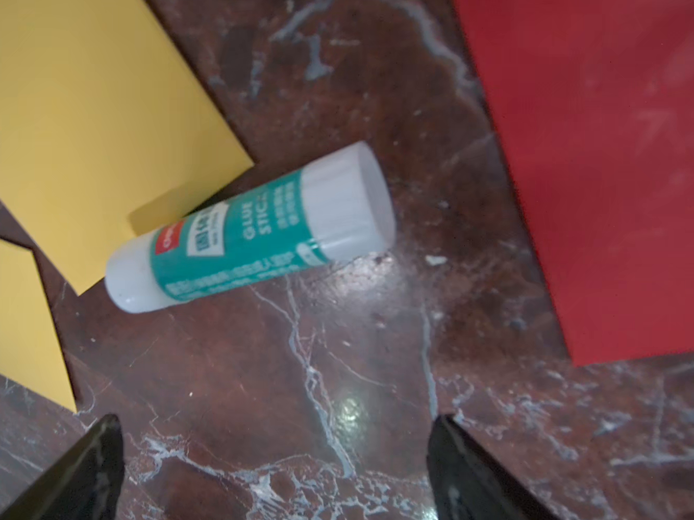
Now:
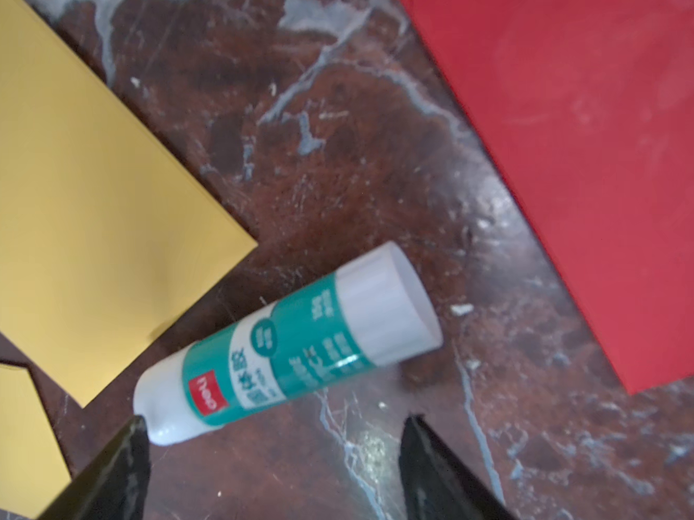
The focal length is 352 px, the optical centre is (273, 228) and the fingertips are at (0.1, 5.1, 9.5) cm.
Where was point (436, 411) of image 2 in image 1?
[394, 352]
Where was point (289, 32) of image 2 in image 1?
out of view
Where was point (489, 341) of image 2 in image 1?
[455, 295]
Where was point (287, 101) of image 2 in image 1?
[301, 20]
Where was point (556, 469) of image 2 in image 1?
[493, 424]
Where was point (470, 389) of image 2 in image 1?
[429, 338]
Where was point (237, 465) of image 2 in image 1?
[209, 371]
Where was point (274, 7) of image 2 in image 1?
out of view
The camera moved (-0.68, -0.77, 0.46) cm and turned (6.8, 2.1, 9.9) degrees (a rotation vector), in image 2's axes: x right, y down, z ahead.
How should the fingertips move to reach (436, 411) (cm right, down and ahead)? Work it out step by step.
In image 1: (394, 352)
Lens distortion: small, but non-square pixels can throw off triangulation
Depth: about 10.6 cm
Right of the camera: about 4.9 cm
Down from the camera: about 5.2 cm
Offset = (right, down, depth) - fingertips = (4.9, 5.2, 10.6) - (0.1, 5.1, 9.5) = (4.8, 0.1, 1.1) cm
Would closing now pinch that exact spot? maybe
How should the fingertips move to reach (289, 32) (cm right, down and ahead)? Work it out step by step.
In image 1: out of view, so can't triangulate
Depth: about 7.7 cm
Right of the camera: about 0.4 cm
Down from the camera: about -4.0 cm
Offset = (right, down, depth) - fingertips = (0.4, -4.0, 7.7) - (0.1, 5.1, 9.5) = (0.3, -9.1, -1.8) cm
Would closing now pinch that exact spot? no
